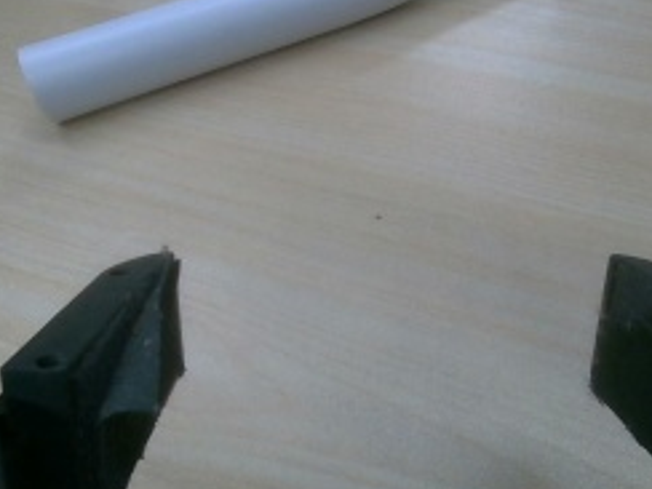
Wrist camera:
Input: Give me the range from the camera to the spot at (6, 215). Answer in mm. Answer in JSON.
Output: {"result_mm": 186}
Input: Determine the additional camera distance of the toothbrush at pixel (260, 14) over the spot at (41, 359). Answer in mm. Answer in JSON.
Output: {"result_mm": 136}
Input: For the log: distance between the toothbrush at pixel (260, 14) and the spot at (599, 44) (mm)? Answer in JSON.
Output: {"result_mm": 121}
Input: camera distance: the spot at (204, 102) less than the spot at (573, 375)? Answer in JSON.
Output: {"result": false}
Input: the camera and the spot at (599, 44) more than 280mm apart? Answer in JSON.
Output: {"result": false}
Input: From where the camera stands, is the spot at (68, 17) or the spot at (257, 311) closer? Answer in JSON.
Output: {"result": "spot at (257, 311)"}
